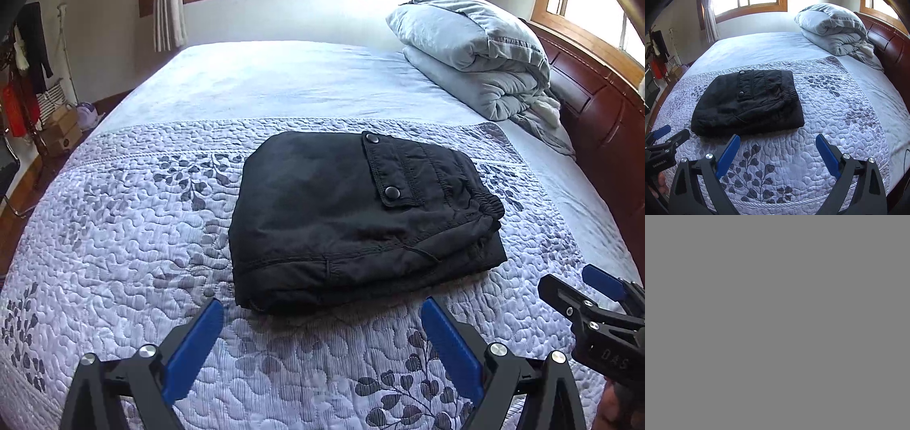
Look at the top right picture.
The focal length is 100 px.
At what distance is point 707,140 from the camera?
24.1 centimetres

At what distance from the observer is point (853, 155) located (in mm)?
199

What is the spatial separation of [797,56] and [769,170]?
60.1 centimetres

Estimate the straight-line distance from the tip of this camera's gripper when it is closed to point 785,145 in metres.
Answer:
0.12

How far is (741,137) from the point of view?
0.25 m

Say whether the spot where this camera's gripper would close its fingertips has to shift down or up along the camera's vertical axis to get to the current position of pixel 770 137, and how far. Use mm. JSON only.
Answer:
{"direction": "down", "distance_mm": 35}

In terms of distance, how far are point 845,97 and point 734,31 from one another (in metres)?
1.71

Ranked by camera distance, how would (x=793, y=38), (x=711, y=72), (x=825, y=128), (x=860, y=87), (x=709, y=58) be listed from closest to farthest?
(x=825, y=128) < (x=860, y=87) < (x=711, y=72) < (x=709, y=58) < (x=793, y=38)

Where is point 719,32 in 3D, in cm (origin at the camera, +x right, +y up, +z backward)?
(-94.2, 123.9, -108.2)

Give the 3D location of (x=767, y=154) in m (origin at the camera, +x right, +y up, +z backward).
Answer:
(-0.025, -0.107, -0.222)

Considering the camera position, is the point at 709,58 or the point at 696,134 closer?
the point at 696,134

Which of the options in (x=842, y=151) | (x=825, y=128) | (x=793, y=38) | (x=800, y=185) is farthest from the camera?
(x=793, y=38)

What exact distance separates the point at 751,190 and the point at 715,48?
122.6cm

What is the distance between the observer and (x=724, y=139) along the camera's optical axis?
0.803 feet

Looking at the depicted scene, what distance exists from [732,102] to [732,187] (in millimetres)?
220

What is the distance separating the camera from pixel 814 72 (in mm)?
434

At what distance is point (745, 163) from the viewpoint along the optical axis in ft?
0.68

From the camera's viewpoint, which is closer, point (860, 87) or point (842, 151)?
point (842, 151)

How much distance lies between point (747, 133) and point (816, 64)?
0.48 metres

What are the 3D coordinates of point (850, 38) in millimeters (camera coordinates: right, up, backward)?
(573, 562, -504)

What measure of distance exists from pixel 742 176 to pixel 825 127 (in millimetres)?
250

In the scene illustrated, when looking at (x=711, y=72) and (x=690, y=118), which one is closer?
(x=690, y=118)

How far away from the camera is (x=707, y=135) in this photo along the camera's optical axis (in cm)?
21.5

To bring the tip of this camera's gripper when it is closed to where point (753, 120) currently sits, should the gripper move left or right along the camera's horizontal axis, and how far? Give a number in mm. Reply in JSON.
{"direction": "left", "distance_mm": 55}

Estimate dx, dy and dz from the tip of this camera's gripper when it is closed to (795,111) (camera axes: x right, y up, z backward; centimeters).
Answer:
(3.9, 3.1, -10.7)

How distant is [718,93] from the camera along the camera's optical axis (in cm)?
26.2

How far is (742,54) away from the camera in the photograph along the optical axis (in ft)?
2.06
